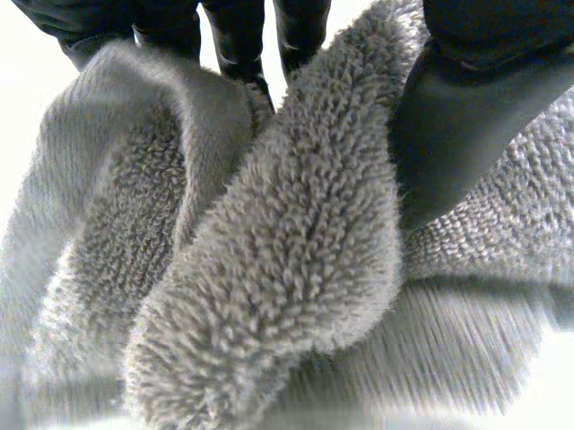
Q1. How far into the scene is the spot at pixel (x=59, y=73), counting from the camera? Roughly is fine.
A1. 54 centimeters

Q2. The spot at pixel (x=25, y=25): less than 110 centimeters from camera?
A2. Yes

Q3. Tell me how far into the scene the spot at pixel (x=21, y=48) sits, measured from the camera. Roughly is fine.
A3. 51 centimeters

Q4. Under 85 centimeters from the camera, the spot at pixel (x=24, y=92)?
A4. Yes

Q5. Could you estimate how far the spot at pixel (x=64, y=64) is from the camera? Roughly is fine.
A5. 54 centimeters

Q6. Estimate the true distance between the spot at pixel (x=21, y=48) and the spot at pixel (x=24, y=92). Roughly is fine.
A6. 6 centimeters

